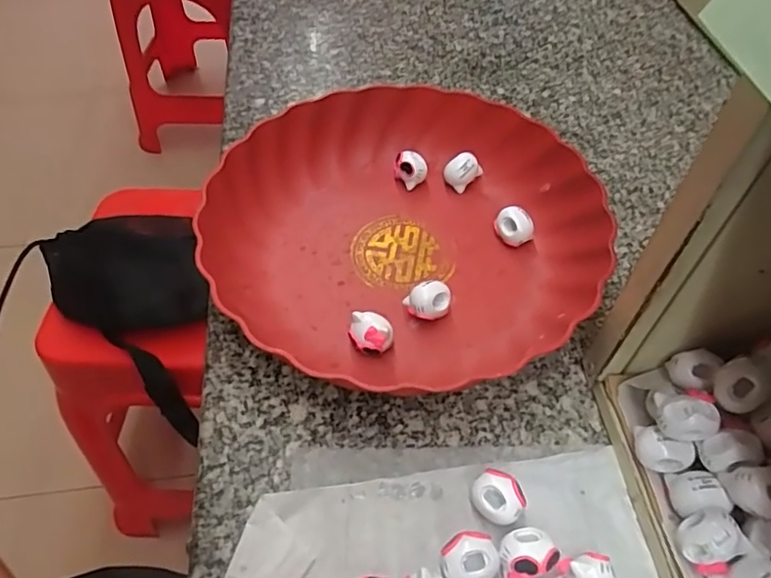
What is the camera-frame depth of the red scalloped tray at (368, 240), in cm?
37.0
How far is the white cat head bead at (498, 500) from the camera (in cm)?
27.5
